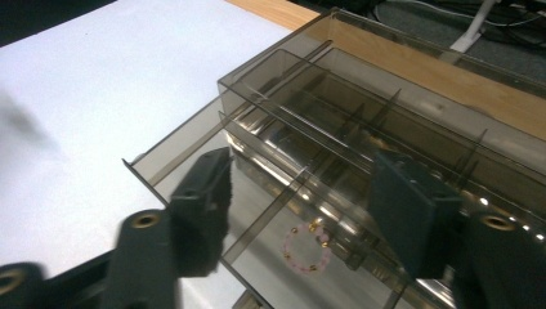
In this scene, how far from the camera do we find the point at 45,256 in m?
0.22

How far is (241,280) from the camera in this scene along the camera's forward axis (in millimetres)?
119

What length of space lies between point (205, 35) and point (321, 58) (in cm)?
22.0

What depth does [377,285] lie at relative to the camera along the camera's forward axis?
0.665 feet

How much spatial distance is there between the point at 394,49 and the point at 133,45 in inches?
13.62

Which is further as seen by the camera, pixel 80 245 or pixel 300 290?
pixel 80 245

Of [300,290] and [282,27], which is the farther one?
[282,27]

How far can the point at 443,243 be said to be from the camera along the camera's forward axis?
6.9 centimetres

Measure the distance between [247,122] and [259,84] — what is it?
1.39 inches

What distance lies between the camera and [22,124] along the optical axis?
0.31 m

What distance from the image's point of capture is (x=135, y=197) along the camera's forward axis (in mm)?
250

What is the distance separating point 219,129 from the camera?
0.20m

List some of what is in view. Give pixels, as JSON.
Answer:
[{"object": "pink bead bracelet", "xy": [307, 249]}]

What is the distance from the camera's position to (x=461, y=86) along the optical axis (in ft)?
0.68

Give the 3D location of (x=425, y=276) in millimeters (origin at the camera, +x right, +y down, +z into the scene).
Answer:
(40, 32, 72)

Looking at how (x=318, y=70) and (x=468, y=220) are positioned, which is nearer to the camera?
(x=468, y=220)

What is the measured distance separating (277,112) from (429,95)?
140mm

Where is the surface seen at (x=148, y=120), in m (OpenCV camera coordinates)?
(-0.136, -0.037, 0.306)
